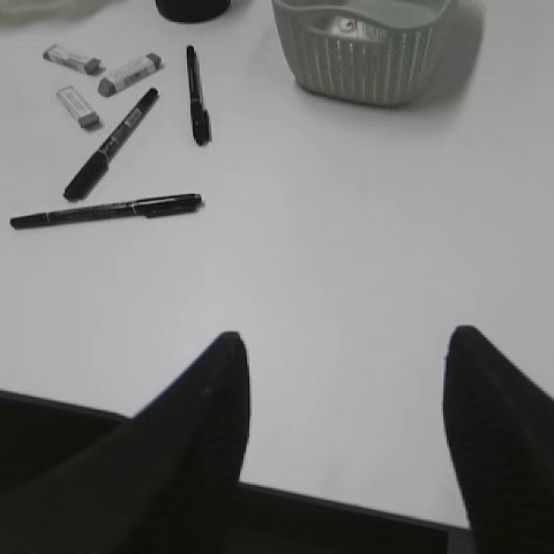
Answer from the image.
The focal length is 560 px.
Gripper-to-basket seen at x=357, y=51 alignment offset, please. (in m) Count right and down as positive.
[+0.013, -0.033]
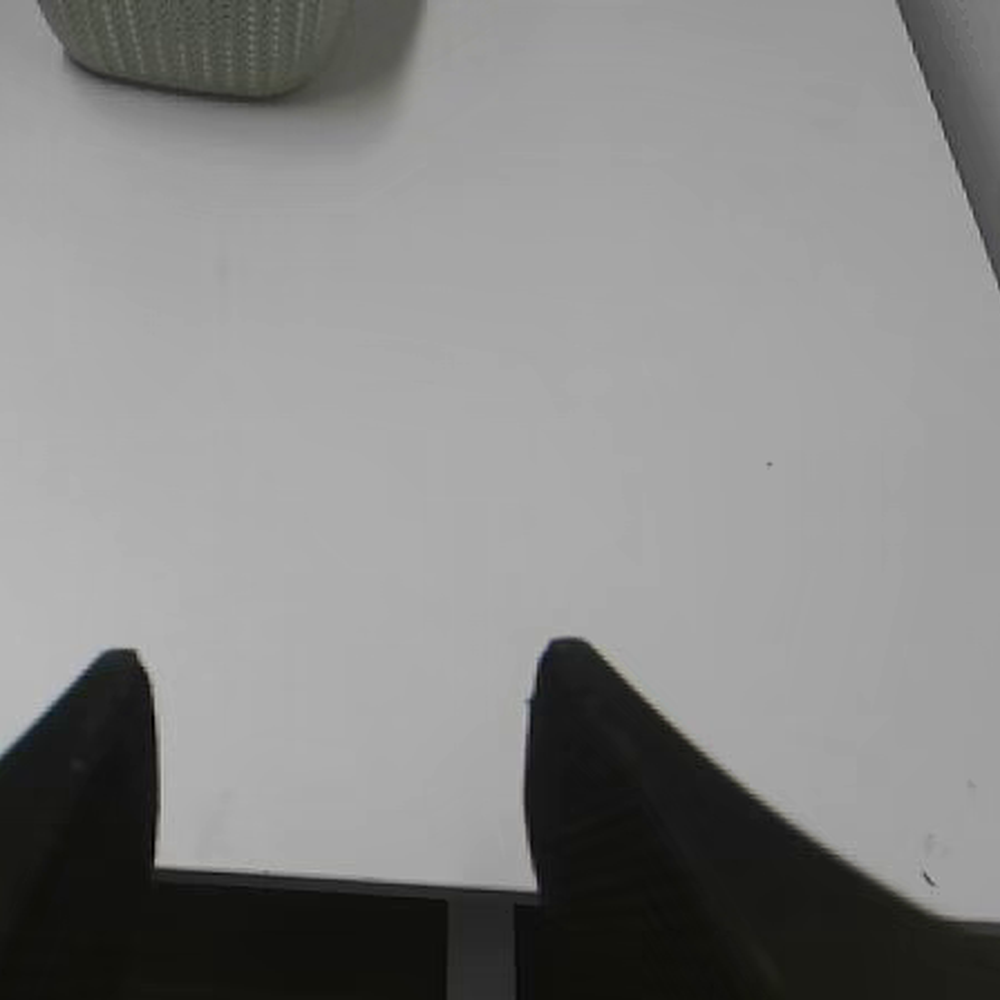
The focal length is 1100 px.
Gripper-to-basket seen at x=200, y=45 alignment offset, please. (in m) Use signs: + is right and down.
[-0.055, -0.054]
